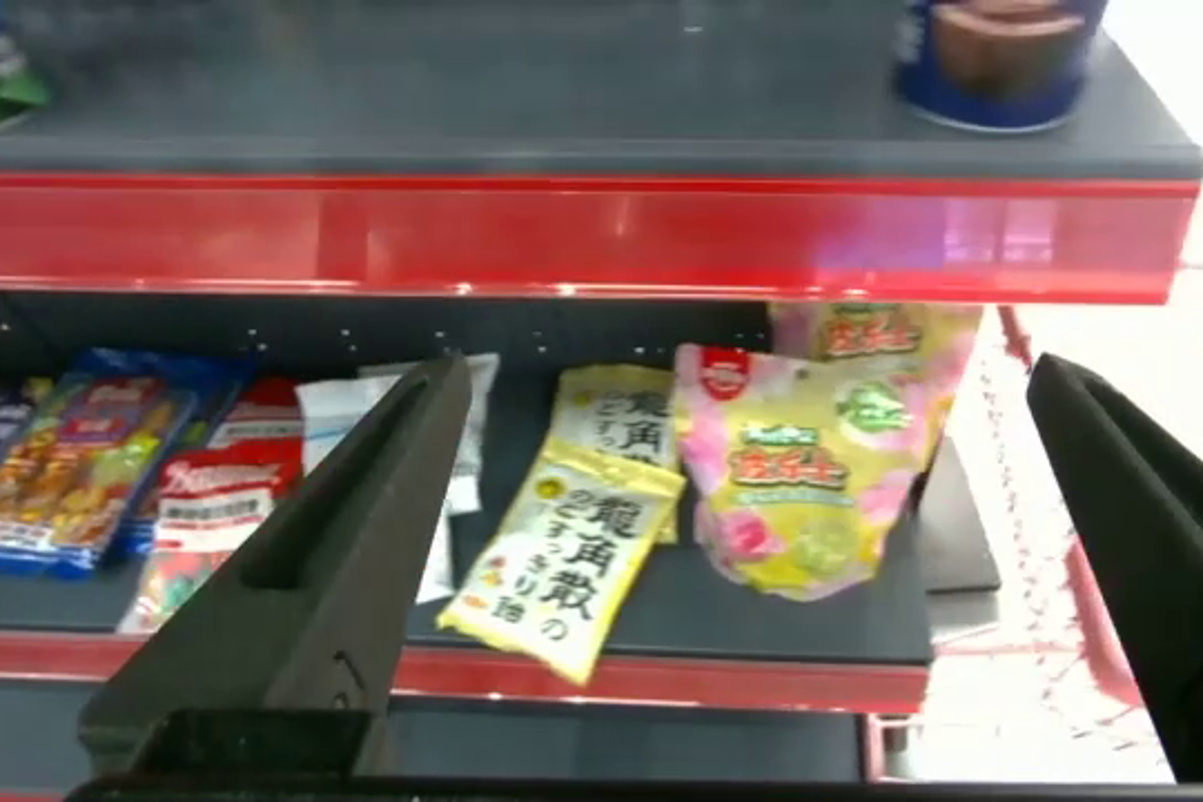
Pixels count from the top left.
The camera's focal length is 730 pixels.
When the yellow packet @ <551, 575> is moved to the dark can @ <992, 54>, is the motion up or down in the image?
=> Up.
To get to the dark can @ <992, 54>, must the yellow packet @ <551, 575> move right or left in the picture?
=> Right.
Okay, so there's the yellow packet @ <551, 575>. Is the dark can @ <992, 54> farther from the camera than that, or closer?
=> Closer.
